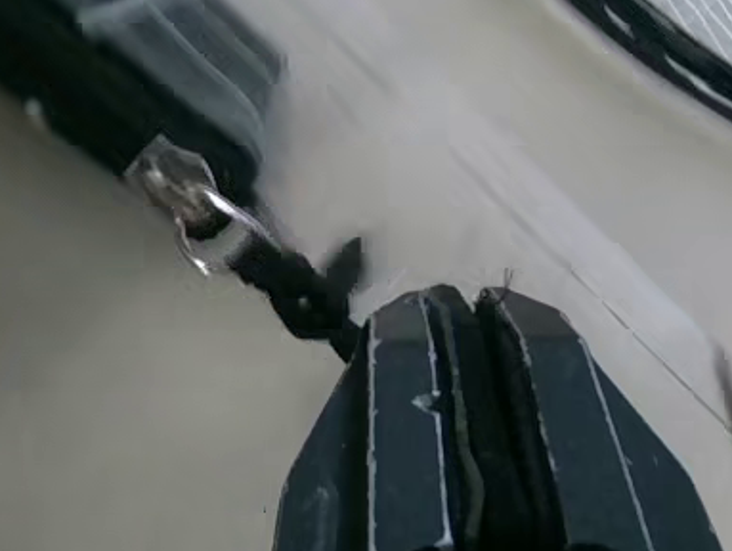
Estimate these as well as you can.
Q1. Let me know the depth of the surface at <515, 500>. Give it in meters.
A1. 0.062 meters.

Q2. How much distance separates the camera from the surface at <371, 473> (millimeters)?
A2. 61 millimeters.

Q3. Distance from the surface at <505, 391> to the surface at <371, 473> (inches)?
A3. 0.7 inches.

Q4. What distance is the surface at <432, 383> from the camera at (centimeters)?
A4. 6.9 centimeters.

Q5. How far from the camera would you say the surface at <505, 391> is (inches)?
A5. 2.8 inches.

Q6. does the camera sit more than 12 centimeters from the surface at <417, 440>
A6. No.

